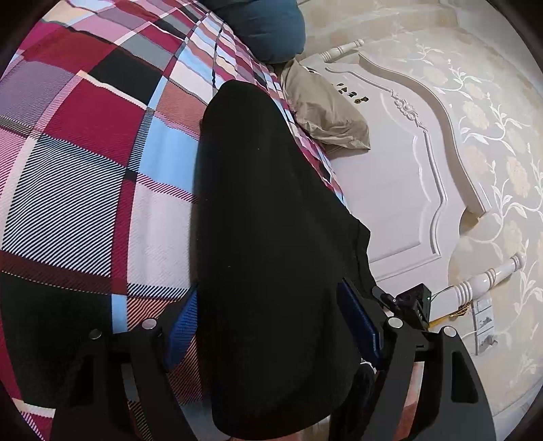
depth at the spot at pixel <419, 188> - 0.620 m.
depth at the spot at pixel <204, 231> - 0.120 m.
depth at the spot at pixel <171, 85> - 0.149 m.
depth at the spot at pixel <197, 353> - 0.099 m.
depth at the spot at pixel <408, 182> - 0.648 m.
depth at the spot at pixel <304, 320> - 0.122 m.
